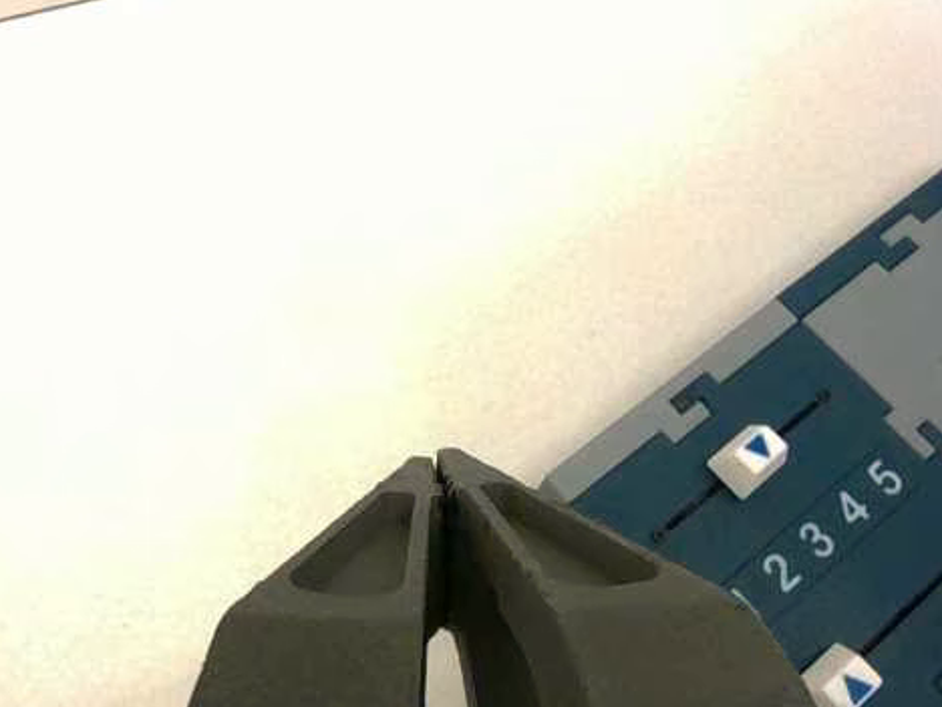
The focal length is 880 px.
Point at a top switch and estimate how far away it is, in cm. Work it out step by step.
Position in the image: (745, 462)
Edges: (722, 483), (778, 433)
Apparent size = √((778 - 722)² + (483 - 433)²) = 75 px
True size ≈ 2.0 cm
Distance = focal length · true size / apparent size = 880 · 2.0 / 75 = 23.5 cm
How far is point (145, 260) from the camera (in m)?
0.383
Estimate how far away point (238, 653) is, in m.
0.075
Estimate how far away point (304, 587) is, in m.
0.089
